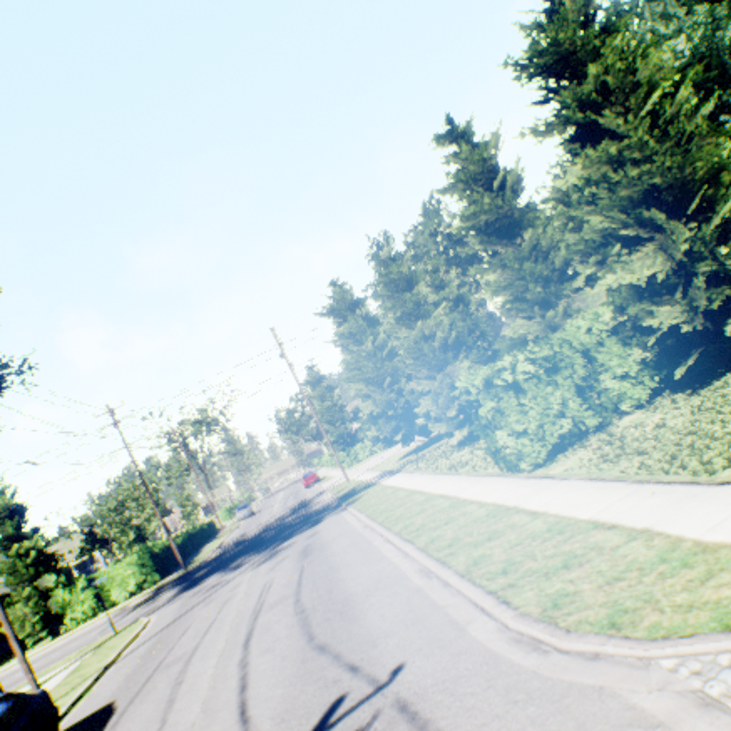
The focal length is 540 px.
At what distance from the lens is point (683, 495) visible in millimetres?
6863

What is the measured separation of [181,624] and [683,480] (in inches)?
607

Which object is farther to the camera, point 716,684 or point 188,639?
point 188,639

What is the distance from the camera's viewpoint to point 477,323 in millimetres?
43031

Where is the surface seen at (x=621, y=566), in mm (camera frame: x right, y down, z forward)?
(2880, 2265, 5871)

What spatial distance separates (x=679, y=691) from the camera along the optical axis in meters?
3.79

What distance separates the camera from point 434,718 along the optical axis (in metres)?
5.08

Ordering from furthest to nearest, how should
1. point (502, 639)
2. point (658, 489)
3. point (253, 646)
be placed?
1. point (253, 646)
2. point (658, 489)
3. point (502, 639)

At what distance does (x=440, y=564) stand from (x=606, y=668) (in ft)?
15.9

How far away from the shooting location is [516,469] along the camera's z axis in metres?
13.3

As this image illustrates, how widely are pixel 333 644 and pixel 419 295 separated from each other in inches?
736

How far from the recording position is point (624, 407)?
13443 mm

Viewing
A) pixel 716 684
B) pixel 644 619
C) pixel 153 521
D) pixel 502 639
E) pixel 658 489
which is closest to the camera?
pixel 716 684

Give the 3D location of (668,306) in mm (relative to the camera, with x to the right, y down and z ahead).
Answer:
(6611, -1254, 11525)

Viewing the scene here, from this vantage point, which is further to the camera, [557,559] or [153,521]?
[153,521]

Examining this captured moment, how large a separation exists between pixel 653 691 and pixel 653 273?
10.6 m

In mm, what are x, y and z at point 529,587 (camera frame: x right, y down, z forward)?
(2044, 2777, 6521)

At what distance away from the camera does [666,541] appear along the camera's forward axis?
5903mm

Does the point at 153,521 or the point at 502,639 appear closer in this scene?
the point at 502,639

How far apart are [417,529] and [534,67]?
36.6 ft

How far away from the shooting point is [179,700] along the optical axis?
9.57 m

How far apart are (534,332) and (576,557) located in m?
14.3

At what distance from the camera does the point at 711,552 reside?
5201 mm
